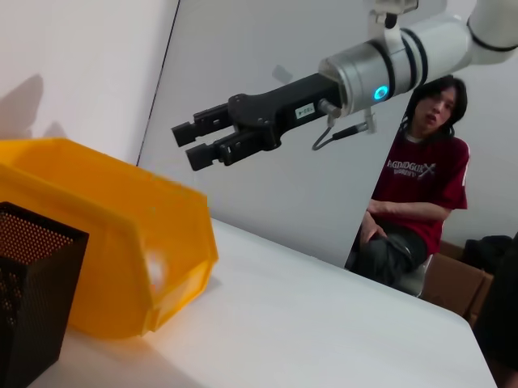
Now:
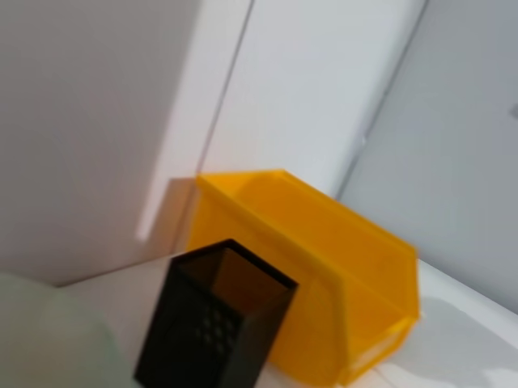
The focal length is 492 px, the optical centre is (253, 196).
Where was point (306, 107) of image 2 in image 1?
[82, 73]
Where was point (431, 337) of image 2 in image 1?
[234, 280]
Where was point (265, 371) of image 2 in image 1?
[69, 339]
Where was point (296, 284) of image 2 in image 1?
[85, 235]
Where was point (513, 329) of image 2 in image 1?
[302, 263]
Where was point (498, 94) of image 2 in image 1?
[264, 59]
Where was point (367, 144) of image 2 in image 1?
[155, 116]
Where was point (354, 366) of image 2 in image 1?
[160, 306]
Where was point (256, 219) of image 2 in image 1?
[34, 180]
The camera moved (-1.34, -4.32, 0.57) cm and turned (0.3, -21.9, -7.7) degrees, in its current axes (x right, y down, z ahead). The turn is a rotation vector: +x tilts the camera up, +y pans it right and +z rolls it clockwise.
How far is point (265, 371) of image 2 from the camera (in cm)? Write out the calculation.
Same point in image 1: (69, 339)
Lens distortion: small
Corrected for the turn = (69, 339) rotated by (-0.3, 21.9, 7.7) degrees = (248, 320)
Disparity in y = 320 − 371 = -51 px
Pixels from centre = 320 − 196 = 124 px
Depth = (focal length × move down − pixels from centre × move ahead) / disparity = (492 × (-4.32) − 124 × 0.57) / (-51) = (-2125.44 − 70.68) / (-51) = -2196.12 / (-51) = 43.1 cm
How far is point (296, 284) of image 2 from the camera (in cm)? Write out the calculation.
Same point in image 1: (85, 235)
Lens distortion: small
Corrected for the turn = (85, 235) rotated by (-0.3, 21.9, 7.7) degrees = (275, 226)
Disparity in y = 226 − 284 = -58 px
Pixels from centre = 226 − 196 = 30 px
Depth = (focal length × move down − pixels from centre × move ahead) / disparity = (492 × (-4.32) − 30 × 0.57) / (-58) = (-2125.44 − 17.1) / (-58) = -2142.54 / (-58) = 36.9 cm
